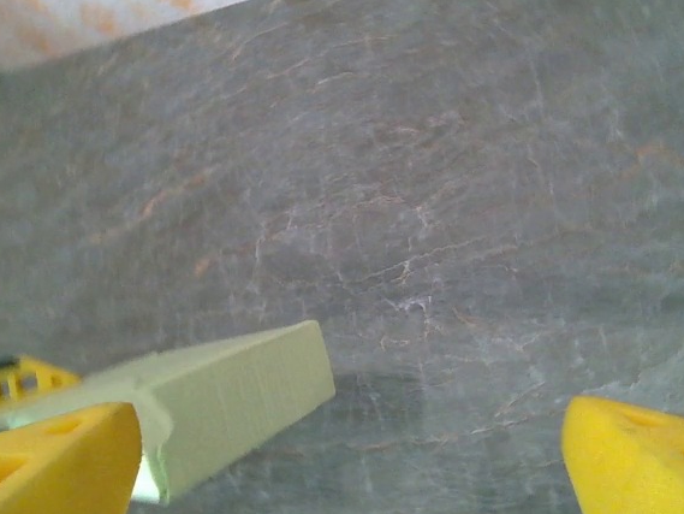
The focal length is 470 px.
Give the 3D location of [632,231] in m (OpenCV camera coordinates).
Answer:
(0.182, -0.016, 0.290)

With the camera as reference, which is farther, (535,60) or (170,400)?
(535,60)

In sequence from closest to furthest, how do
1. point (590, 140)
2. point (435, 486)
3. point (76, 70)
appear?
point (435, 486), point (590, 140), point (76, 70)

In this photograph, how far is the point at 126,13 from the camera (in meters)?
0.613

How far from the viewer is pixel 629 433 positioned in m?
0.074

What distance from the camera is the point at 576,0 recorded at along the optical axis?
1.205 feet

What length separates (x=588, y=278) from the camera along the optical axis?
0.956 ft

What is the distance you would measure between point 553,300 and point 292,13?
1.355ft

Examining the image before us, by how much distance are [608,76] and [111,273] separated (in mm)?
478

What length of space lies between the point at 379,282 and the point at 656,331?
17.6 centimetres

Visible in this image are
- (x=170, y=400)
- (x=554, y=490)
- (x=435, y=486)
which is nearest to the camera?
(x=170, y=400)

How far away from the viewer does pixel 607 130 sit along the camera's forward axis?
31.9cm

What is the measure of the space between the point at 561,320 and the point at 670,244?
7.8 centimetres

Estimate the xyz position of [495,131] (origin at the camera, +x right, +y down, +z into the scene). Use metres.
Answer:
(0.118, -0.096, 0.355)

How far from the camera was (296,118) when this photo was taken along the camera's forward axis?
45.0 centimetres

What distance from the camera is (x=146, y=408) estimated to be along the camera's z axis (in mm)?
158

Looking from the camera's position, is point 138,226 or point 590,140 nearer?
point 590,140

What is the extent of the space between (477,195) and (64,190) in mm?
498

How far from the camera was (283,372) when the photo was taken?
0.724ft

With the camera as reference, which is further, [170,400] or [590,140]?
[590,140]

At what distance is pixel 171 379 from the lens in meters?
0.174

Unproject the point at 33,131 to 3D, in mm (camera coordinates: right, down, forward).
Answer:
(-439, -178, 661)

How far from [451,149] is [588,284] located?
14.3cm
